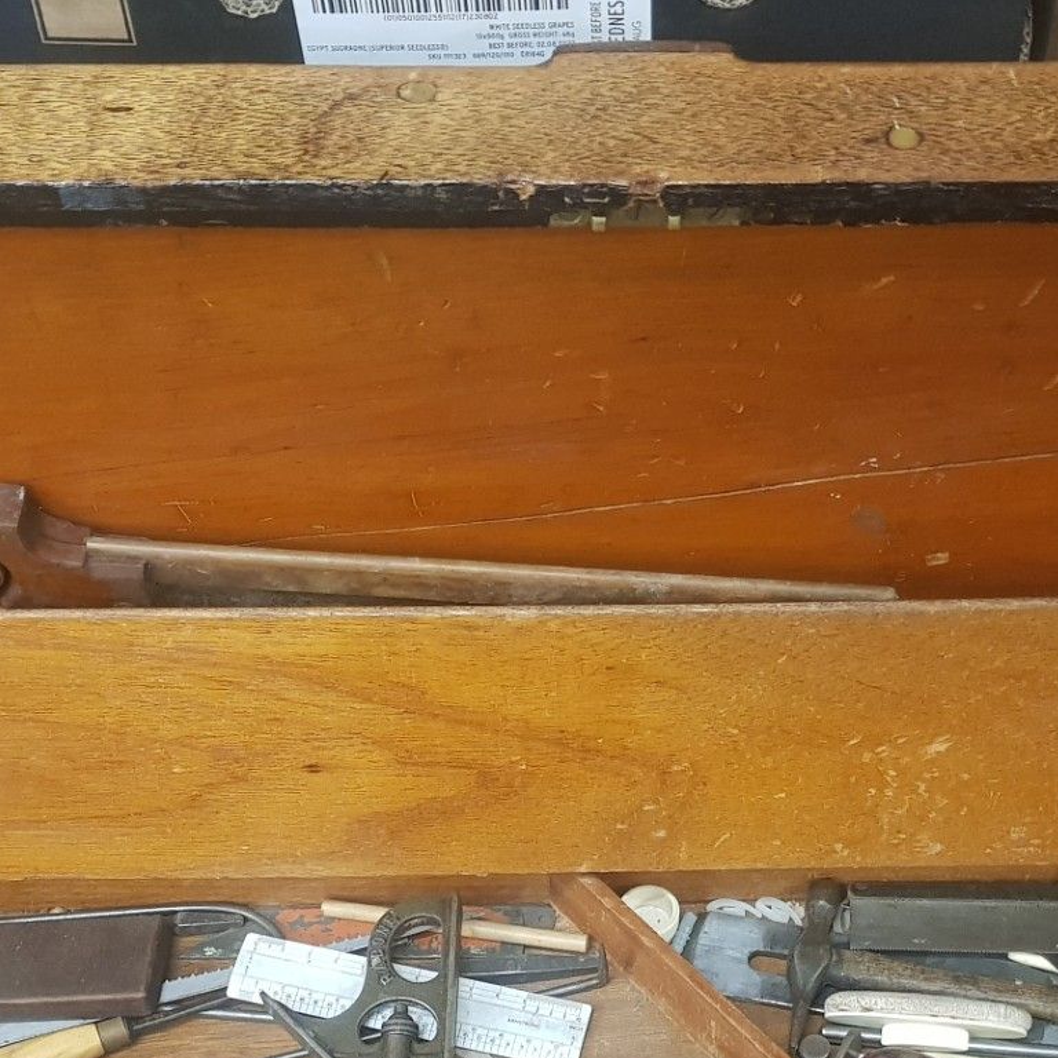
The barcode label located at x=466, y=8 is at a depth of 942 millimetres.
